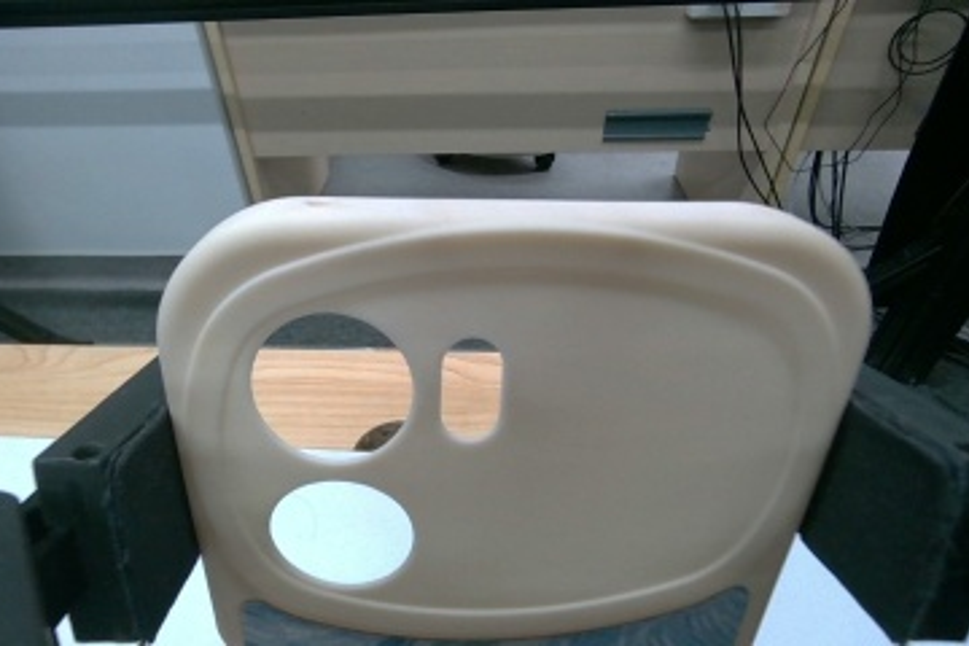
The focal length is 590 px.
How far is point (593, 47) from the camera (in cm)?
112.8
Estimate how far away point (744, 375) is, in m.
0.067
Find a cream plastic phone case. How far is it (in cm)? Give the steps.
Position in the image: (518, 432)
Endpoints: (176, 421), (838, 421)
Size in pixels = 838 - 176 = 662 px
True size ≈ 8.0 cm
Distance from the camera = focal length * true size / size in pixels = 590 * 8.0 / 662 = 7.1 cm
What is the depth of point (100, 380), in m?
0.376
